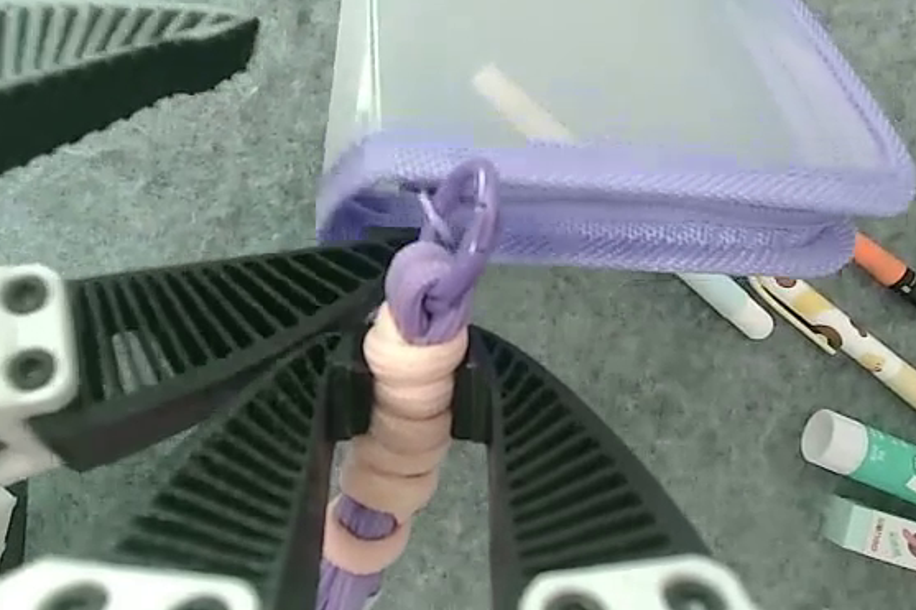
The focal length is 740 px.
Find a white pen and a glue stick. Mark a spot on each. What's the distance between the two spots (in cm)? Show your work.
White pen: pixel (722, 293), depth ~ 27.9 cm
Glue stick: pixel (880, 461), depth ~ 26.4 cm
Difference across the image ~ 7.6 cm
Depth difference = 27.9 - 26.4 = 1.5 cm
Straight-line distance = sqrt(difference across the image**2 + depth difference**2) = sqrt(7.6**2 + 1.5**2) = 7.7 cm
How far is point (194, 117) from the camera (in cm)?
28.7
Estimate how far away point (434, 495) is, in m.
0.277
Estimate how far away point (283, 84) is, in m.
0.289
